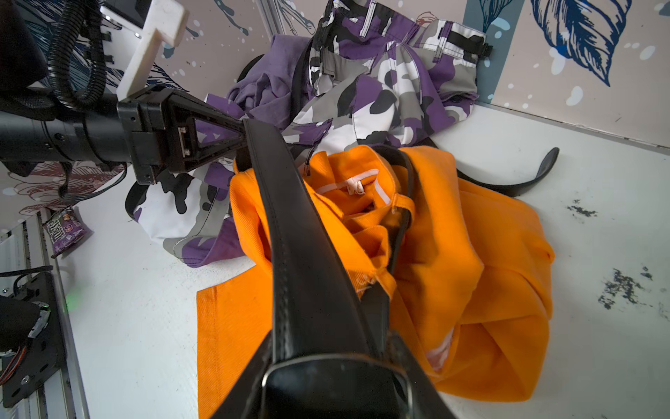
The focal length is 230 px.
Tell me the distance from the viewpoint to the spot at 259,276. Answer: 0.336 m
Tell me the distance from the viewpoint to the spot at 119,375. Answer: 0.303 m
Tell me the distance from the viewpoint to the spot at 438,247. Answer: 0.185 m
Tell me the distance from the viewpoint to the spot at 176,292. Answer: 0.351 m
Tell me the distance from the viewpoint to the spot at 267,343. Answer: 0.082 m
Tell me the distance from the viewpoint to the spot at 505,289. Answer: 0.197 m
